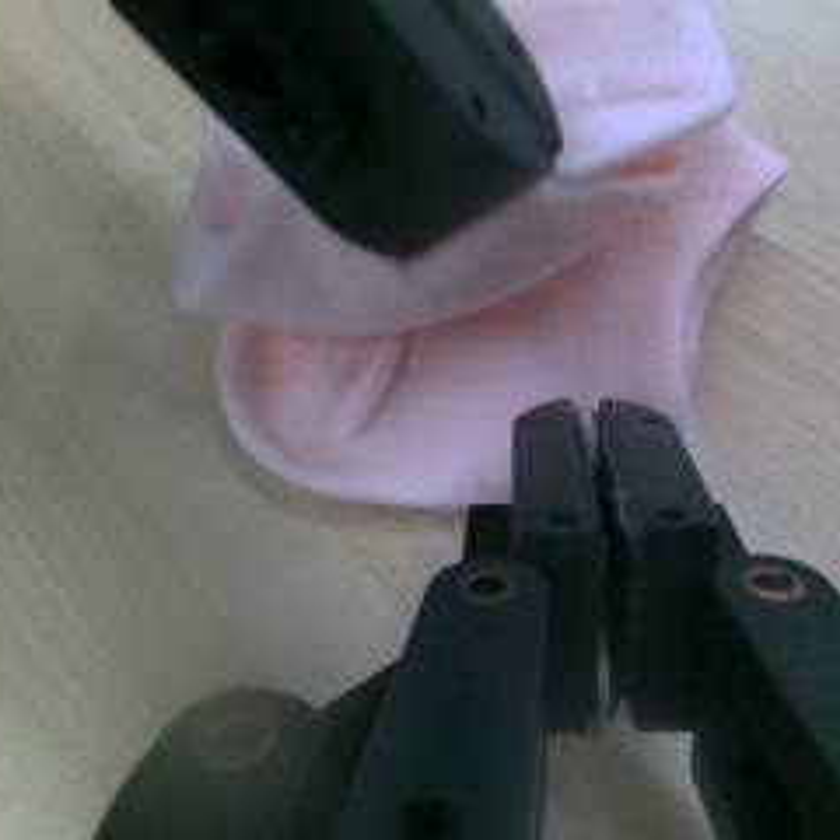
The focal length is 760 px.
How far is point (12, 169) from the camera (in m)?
0.157
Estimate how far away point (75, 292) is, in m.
0.139
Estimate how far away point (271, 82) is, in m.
0.070
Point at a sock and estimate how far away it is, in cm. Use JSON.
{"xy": [516, 369], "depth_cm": 11.5}
